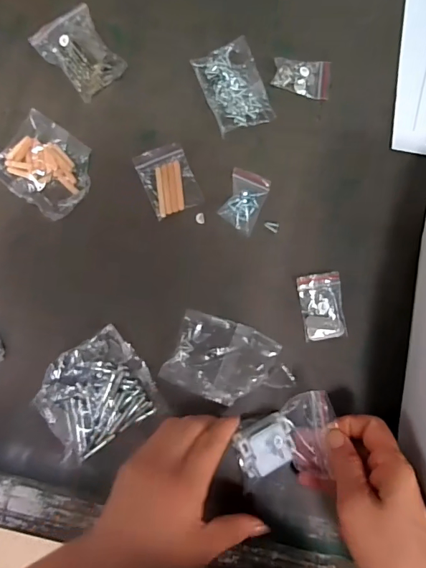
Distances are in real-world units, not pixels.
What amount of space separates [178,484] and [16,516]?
6.98 inches

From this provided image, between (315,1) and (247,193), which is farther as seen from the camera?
(315,1)

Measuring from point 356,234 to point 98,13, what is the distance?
34.8 centimetres

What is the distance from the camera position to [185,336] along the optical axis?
15.26 inches

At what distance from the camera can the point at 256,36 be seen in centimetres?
44.0

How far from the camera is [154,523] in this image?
29.3 centimetres

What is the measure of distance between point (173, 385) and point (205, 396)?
0.104 ft

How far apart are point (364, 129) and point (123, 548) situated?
0.414m

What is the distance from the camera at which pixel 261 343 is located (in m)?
0.383

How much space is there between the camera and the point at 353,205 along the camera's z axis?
0.405 m

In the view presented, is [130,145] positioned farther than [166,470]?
Yes

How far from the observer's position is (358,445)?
1.083 feet

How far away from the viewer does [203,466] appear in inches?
12.07

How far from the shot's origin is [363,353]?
1.270 feet

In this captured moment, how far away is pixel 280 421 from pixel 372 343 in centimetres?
11.0

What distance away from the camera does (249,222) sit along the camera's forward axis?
0.404m

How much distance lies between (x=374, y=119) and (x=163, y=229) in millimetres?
239

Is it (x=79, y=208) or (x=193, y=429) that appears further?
(x=79, y=208)

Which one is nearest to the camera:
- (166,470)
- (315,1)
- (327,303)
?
(166,470)

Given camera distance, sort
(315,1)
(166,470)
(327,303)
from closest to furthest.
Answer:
(166,470) → (327,303) → (315,1)

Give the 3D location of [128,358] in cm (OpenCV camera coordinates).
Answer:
(-7.5, 6.6, 38.2)

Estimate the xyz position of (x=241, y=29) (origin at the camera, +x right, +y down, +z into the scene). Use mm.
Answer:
(31, -271, 442)

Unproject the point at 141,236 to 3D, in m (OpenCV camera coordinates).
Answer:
(-0.068, -0.046, 0.407)
